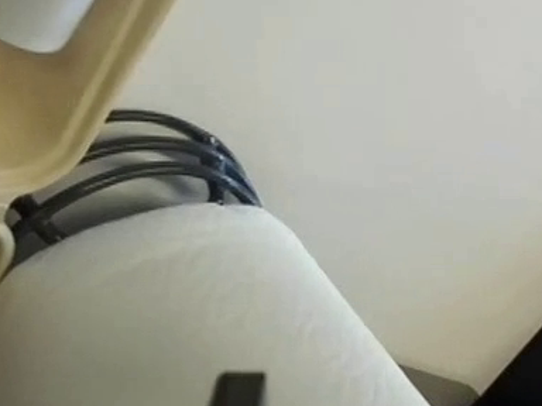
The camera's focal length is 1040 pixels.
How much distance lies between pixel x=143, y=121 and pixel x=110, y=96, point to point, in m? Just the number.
0.073

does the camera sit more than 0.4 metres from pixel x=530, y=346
yes

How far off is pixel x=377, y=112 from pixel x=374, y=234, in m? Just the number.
0.090

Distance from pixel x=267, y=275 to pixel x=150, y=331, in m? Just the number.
0.052

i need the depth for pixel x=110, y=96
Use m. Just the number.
0.388

